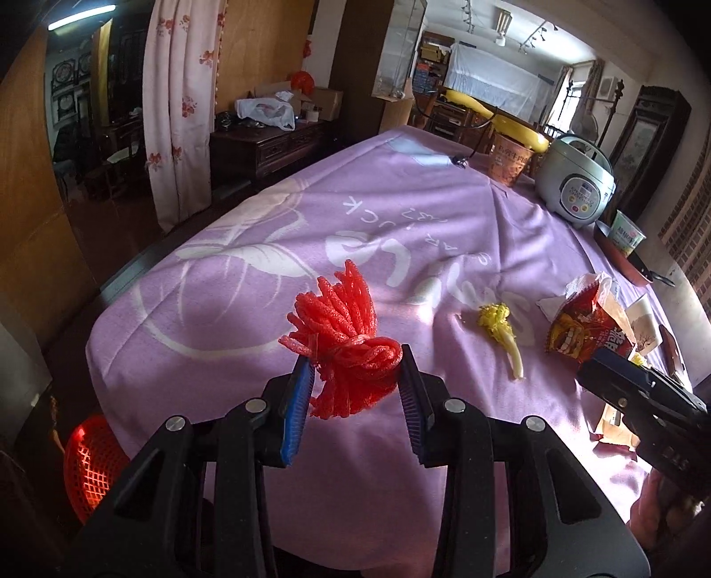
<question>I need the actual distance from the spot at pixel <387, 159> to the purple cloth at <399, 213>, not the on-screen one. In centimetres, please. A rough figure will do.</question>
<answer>They're about 19 centimetres apart.</answer>
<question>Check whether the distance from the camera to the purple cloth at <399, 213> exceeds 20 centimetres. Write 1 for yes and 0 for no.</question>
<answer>1</answer>
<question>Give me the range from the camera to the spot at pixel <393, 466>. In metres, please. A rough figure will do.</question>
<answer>The spot at pixel <393, 466> sits about 0.12 metres away.</answer>
